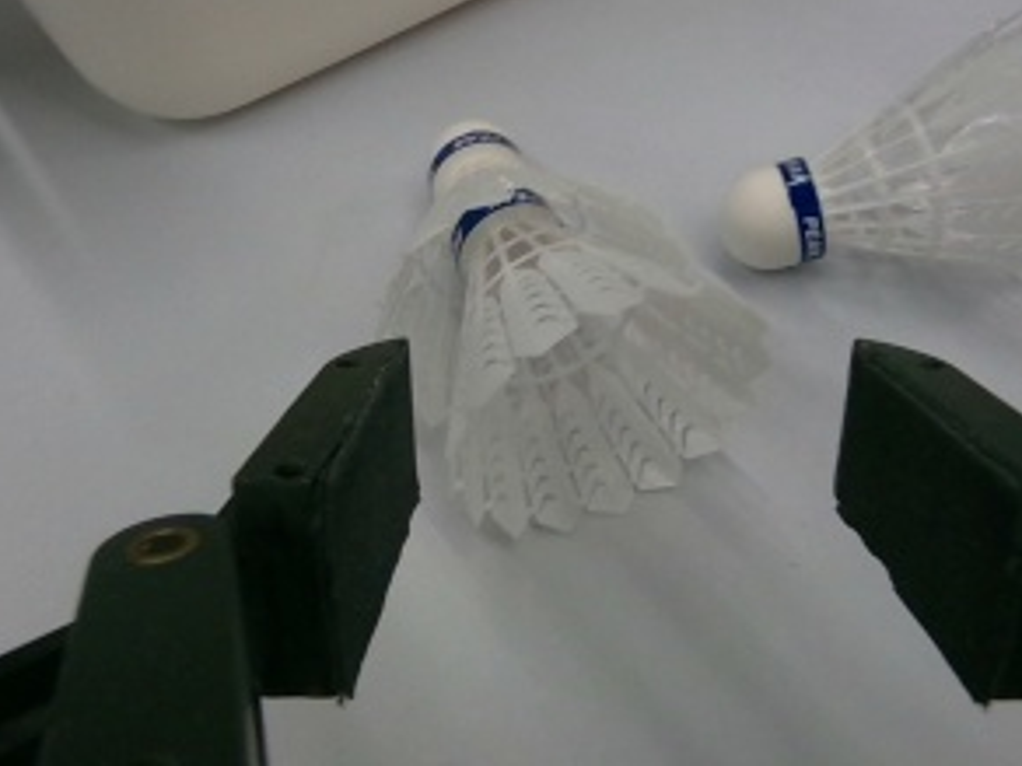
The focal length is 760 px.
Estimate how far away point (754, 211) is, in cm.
18.2
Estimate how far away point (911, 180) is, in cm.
17.1
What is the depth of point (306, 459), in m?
0.071
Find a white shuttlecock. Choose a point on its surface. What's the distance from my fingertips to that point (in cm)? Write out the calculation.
Where the fingertips would meet: at (622, 389), depth ≈ 11.2 cm
White shuttlecock: at (551, 424), depth ≈ 17.3 cm
Ahead = object depth - fingertip depth = 17.3 - 11.2 = 6.1 cm
Right of the fingertips ≈ -1.1 cm
Down from the fingertips ≈ 1.2 cm
Total distance = √(ahead² + right² + down²) = √(6.1² + (-1.1)² + 1.2²) = 6.3 cm
